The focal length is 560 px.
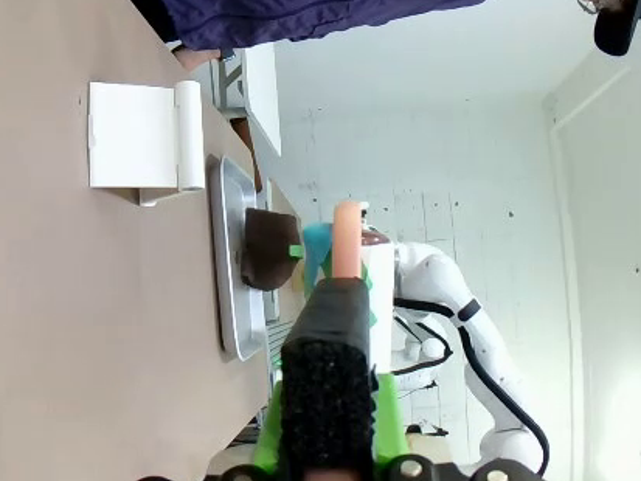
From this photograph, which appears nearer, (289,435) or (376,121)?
(289,435)

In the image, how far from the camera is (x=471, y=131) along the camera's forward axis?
3.807m

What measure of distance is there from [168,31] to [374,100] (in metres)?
3.220

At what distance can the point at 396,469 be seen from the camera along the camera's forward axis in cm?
9.9

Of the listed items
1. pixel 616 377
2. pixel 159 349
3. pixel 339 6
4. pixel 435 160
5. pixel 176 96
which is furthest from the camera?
pixel 435 160

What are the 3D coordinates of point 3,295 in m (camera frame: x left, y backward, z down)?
(0.213, -0.335, 0.035)

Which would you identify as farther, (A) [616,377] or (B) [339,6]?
(A) [616,377]

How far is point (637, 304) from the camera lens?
2602mm

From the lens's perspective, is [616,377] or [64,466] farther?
[616,377]

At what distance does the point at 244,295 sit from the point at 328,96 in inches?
119.67

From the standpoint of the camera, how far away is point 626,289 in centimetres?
270.9

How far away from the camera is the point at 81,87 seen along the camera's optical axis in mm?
472

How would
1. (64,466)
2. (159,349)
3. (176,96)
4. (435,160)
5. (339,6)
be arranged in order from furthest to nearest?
(435,160) → (339,6) → (159,349) → (176,96) → (64,466)

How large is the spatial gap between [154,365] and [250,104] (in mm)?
1068

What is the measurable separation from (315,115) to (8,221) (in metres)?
3.787

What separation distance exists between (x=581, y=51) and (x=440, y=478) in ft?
11.838

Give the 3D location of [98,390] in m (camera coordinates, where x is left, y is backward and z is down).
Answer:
(0.197, -0.458, 0.131)

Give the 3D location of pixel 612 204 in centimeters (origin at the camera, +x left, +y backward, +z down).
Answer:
(-163.2, -284.9, -21.8)

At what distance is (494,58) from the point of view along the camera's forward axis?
331.7 cm

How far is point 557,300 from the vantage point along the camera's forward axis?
350.5 centimetres

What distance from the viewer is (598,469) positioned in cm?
294.5

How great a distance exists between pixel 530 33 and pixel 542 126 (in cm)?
87.9

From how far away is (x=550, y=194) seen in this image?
11.928 ft
